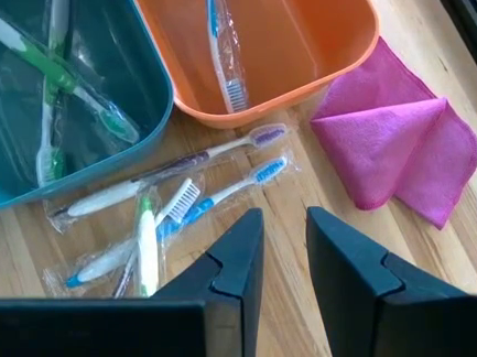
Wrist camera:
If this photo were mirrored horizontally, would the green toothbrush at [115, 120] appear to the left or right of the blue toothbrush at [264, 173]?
right
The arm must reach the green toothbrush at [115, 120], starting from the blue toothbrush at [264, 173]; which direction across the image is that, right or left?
left
